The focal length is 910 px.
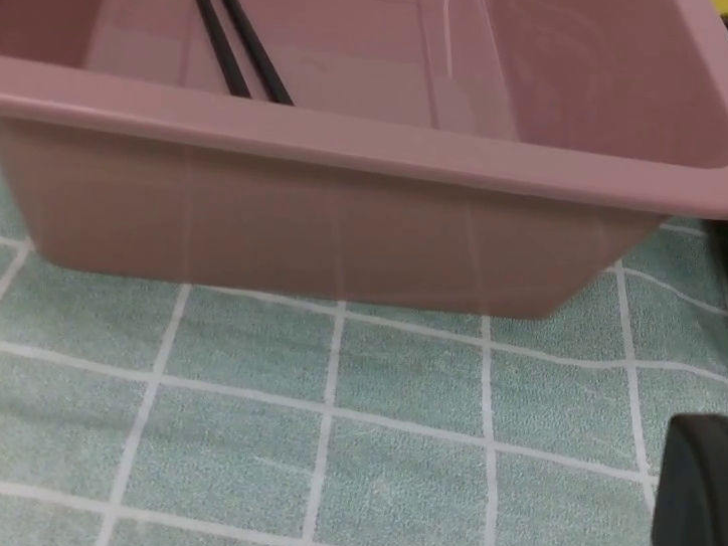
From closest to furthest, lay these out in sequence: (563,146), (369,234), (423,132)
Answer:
(423,132)
(369,234)
(563,146)

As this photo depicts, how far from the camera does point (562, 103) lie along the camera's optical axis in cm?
34.3

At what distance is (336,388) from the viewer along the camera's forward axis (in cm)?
26.2

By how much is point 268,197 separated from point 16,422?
0.085 m

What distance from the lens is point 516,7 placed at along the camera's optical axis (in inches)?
15.86

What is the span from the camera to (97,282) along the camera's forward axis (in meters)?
0.268

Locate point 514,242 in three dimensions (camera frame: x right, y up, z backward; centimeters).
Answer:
(4.2, 0.8, -25.0)

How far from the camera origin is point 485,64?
401 mm

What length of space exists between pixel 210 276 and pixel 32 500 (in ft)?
0.263

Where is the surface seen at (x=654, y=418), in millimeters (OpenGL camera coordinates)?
(91, -46, -283)

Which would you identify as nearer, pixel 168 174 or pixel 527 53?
pixel 168 174

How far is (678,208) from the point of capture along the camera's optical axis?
0.220 m

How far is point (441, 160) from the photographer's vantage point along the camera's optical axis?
20.7 centimetres

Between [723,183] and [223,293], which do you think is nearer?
[723,183]

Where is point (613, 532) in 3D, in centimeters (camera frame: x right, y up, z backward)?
(6.9, -7.2, -25.2)

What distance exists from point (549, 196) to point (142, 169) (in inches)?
3.86

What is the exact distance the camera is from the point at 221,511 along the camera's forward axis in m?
0.229

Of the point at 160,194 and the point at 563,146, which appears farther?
the point at 563,146

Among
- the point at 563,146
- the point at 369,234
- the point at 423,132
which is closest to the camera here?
the point at 423,132

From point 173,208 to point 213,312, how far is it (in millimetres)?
44

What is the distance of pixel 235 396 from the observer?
252mm

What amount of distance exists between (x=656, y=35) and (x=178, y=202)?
0.166 meters

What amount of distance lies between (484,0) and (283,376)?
0.253m
